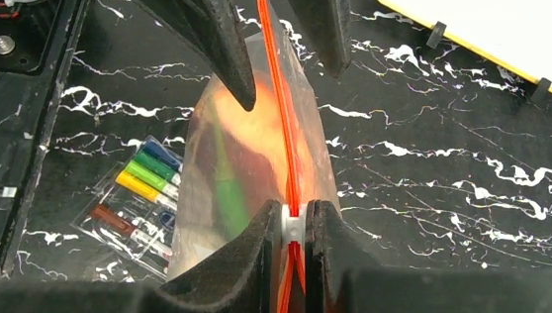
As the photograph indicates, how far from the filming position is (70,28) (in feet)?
1.500

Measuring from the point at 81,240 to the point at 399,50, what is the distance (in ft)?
1.294

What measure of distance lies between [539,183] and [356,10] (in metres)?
0.302

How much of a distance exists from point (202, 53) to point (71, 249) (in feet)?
0.947

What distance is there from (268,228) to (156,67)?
38.0cm

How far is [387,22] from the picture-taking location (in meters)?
0.518

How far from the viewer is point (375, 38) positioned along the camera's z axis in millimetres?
508

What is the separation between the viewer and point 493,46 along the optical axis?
0.487 m

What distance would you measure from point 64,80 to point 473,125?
0.443m

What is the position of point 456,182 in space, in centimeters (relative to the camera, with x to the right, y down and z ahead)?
(20.2, 2.9, 46.1)

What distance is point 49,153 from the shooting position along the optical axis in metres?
0.415

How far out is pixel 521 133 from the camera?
0.495m

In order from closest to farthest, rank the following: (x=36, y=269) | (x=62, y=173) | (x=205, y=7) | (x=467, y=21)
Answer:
(x=205, y=7)
(x=36, y=269)
(x=62, y=173)
(x=467, y=21)

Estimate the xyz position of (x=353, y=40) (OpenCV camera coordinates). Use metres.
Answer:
(0.093, -0.138, 0.503)

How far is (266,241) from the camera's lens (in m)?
0.103

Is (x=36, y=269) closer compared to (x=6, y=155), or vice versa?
(x=36, y=269)

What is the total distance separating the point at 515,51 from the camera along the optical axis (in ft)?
1.593

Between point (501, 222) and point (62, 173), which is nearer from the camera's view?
point (62, 173)

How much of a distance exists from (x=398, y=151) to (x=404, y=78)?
0.093 meters

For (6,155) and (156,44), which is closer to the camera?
(6,155)

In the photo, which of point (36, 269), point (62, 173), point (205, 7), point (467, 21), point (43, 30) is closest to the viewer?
point (205, 7)

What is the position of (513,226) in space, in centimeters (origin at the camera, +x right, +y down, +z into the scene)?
(26.6, 7.8, 45.3)

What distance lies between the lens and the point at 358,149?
458 millimetres
